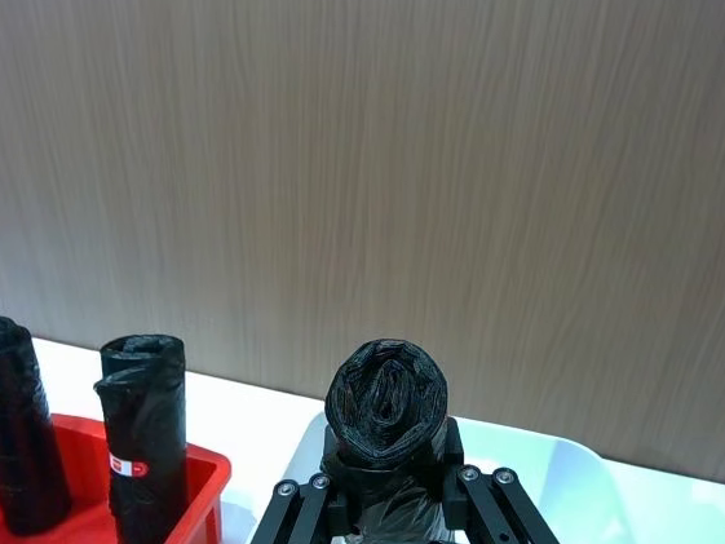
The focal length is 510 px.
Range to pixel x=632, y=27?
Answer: About 12.9 in.
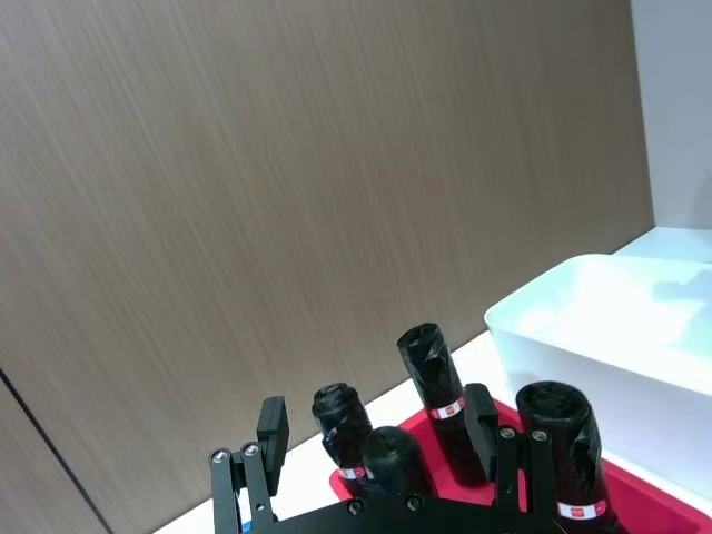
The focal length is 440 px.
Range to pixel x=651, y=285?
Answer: About 19.8 in.
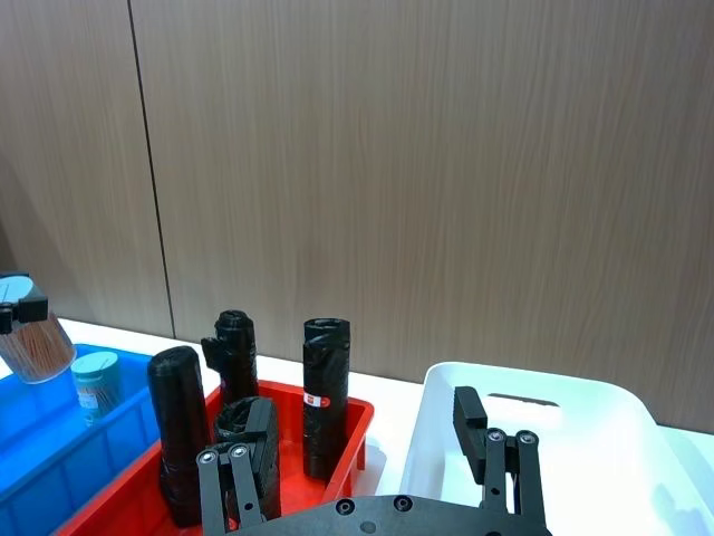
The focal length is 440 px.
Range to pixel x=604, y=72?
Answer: About 17.6 in.
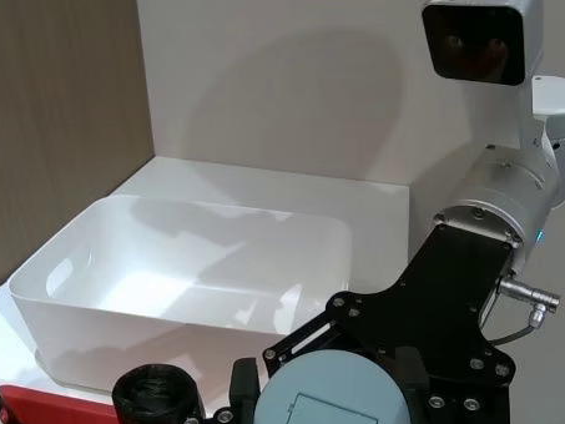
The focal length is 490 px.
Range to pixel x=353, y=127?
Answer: About 33.1 in.
